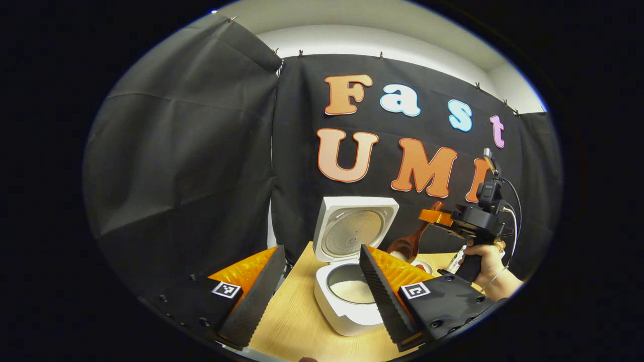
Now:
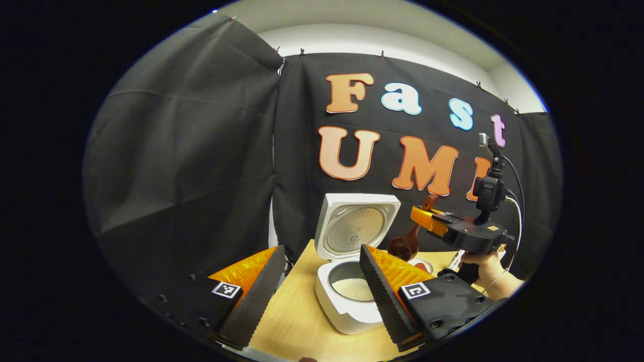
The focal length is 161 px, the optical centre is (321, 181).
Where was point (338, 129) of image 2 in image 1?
[336, 131]
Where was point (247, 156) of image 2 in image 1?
[246, 158]
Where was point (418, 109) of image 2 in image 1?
[417, 111]
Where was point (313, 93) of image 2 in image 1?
[312, 94]
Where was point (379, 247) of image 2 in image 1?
[379, 248]
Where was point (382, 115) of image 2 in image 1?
[381, 117]
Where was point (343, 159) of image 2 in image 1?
[341, 161]
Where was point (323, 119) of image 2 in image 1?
[322, 121]
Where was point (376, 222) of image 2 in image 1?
[374, 226]
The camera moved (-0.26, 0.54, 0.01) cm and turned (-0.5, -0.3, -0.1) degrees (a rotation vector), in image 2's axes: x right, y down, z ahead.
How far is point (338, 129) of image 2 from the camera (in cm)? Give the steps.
Same point in image 1: (336, 131)
Lens distortion: too large to triangulate
Estimated depth ~ 76.0 cm
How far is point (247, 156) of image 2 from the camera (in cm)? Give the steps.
Same point in image 1: (246, 158)
Lens distortion: too large to triangulate
Estimated depth ~ 66.4 cm
